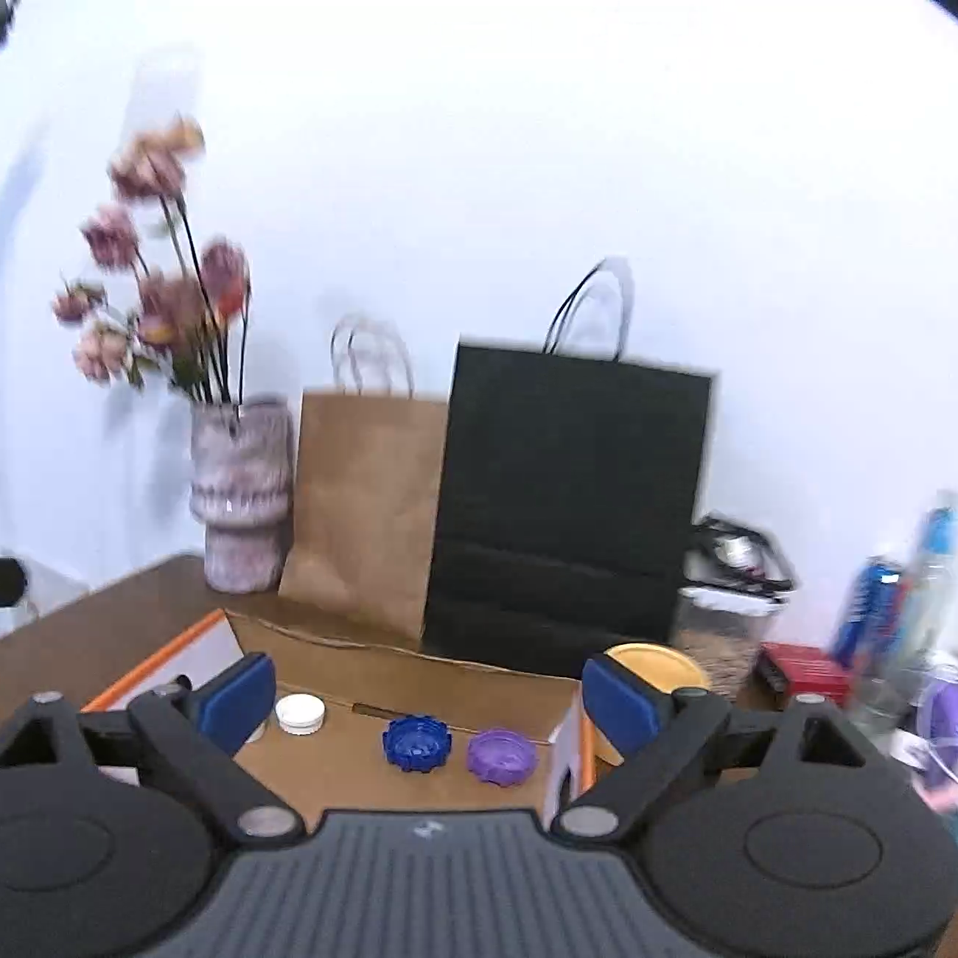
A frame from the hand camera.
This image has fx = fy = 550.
**If you cropped inward from the right edge of this photo, which would be cut off first, the yellow mug near <651, 660> or the blue ridged cap near <418, 742>?
[A] the yellow mug [B] the blue ridged cap**
A

**If you cut out the white cap near <298, 713> and the yellow mug near <651, 660> and pasted them in a row reversing their left-to-right order, which would be leftmost, the white cap near <298, 713> or the yellow mug near <651, 660>?
[A] the yellow mug [B] the white cap**
A

**Which horizontal direction in the camera image points from the white cap near <298, 713> toward the purple ridged cap near <500, 754>: right or left?
[A] right [B] left**
A

